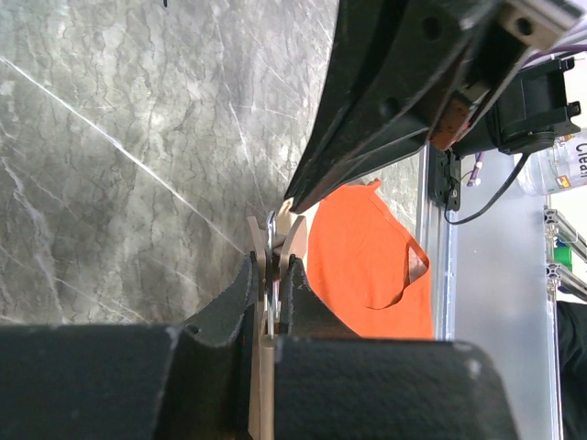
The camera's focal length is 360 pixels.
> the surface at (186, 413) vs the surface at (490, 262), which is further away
The surface at (490, 262)
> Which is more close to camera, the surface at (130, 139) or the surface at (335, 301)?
The surface at (130, 139)
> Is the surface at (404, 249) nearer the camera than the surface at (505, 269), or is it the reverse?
The surface at (404, 249)
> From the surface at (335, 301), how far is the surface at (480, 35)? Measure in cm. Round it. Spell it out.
Twenty-four centimetres
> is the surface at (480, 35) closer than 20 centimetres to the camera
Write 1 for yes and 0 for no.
1
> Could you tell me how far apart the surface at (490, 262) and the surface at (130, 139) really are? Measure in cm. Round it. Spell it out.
Fifty-four centimetres
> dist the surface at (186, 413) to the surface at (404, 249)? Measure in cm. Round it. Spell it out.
Thirty-nine centimetres
